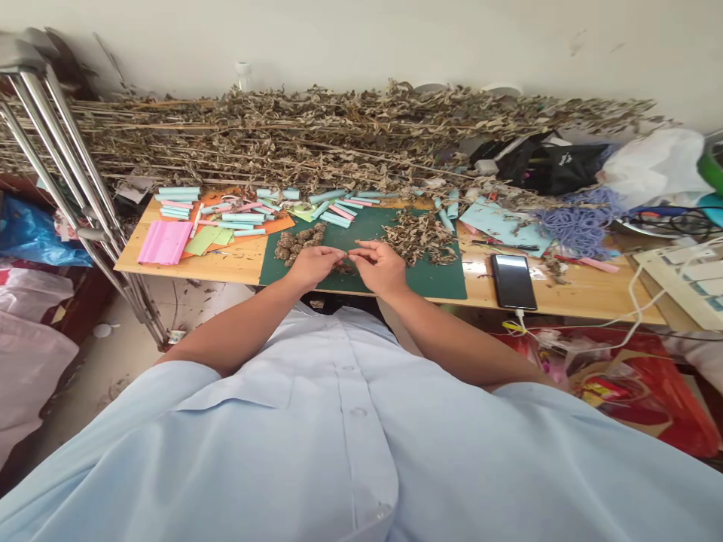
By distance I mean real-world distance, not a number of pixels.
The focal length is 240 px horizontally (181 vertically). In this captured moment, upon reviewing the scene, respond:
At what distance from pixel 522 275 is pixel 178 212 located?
31.95 inches

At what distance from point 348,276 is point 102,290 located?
48.22 inches

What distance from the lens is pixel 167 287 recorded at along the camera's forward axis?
3.361 ft

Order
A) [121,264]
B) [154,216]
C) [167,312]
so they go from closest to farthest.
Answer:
[121,264] → [154,216] → [167,312]

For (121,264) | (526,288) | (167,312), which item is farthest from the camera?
(167,312)

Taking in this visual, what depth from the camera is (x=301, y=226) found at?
556 mm

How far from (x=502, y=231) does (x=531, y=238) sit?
2.73 inches

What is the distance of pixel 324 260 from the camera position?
1.431 ft

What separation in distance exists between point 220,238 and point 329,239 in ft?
0.846

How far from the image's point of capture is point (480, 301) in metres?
0.600

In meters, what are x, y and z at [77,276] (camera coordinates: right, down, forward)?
(-1.156, 0.025, 0.717)

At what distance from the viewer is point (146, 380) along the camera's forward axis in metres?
0.228

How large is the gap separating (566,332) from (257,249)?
43.95 inches

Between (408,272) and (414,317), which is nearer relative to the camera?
(414,317)

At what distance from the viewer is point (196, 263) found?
46.6 centimetres

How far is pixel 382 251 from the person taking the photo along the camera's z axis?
460 mm

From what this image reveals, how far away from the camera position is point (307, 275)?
41.3 centimetres

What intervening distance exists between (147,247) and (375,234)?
52.9cm

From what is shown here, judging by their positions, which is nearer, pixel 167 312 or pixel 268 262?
pixel 268 262

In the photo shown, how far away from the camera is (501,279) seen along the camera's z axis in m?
0.619

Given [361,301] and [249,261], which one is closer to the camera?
[249,261]

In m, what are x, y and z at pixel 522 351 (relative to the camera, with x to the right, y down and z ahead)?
(0.457, 0.316, 0.866)

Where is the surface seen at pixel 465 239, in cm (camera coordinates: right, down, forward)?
(23.5, -9.7, 66.0)
